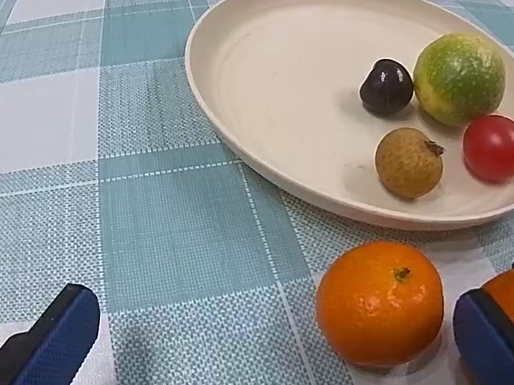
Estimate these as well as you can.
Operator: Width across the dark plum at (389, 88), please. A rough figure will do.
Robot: 1 inch
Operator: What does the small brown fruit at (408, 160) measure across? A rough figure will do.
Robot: About 1 inch, judging by the image.
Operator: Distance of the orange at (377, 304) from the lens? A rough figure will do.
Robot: About 4 inches from the camera.
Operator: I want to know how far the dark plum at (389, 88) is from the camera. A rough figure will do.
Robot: Its depth is about 8 inches.
